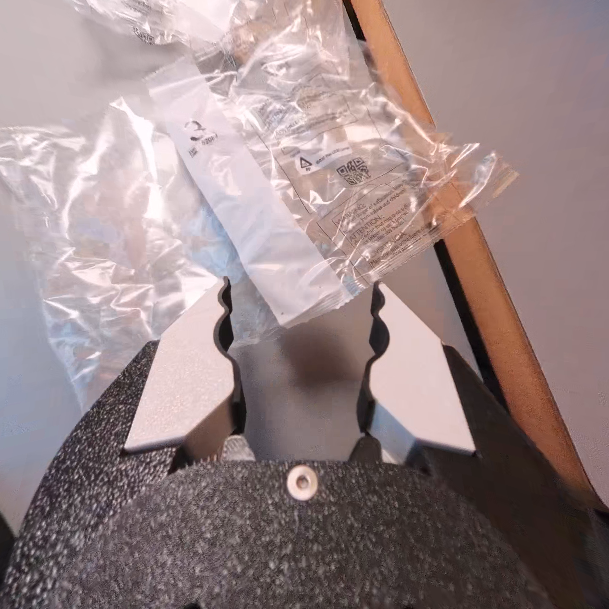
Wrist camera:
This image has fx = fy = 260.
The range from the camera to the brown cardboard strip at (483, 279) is 171 millimeters.
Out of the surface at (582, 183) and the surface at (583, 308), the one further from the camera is the surface at (582, 183).
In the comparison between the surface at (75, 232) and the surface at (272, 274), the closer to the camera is the surface at (272, 274).
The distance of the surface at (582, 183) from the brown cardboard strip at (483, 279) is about 130 millimeters.
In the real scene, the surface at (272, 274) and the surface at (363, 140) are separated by 125 millimeters, point to point.
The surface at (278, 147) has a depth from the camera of 173 millimeters.
